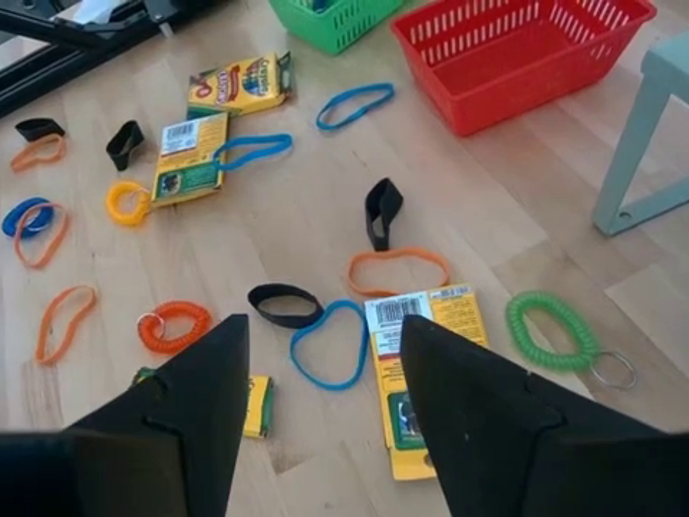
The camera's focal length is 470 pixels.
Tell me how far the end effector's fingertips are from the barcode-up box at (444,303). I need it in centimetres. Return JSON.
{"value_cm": 21.4}
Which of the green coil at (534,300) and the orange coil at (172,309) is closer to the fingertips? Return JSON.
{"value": "green coil"}
